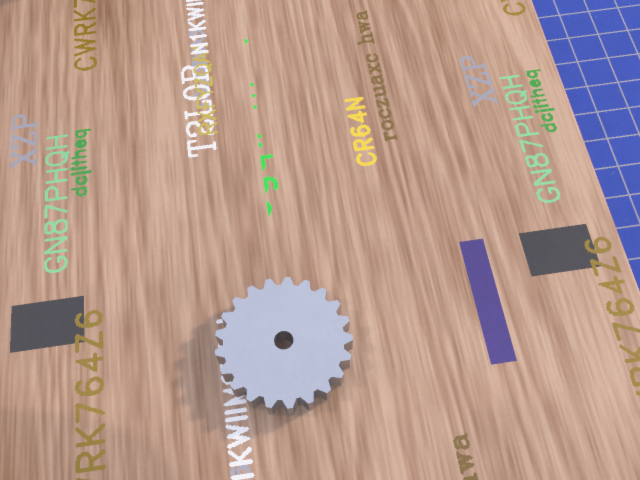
extra depth of pixel (120,145) over pixel (243,318)	5 cm
extra depth of pixel (562,174) over pixel (329,358)	5 cm
extra depth of pixel (313,183) over pixel (250,395)	5 cm
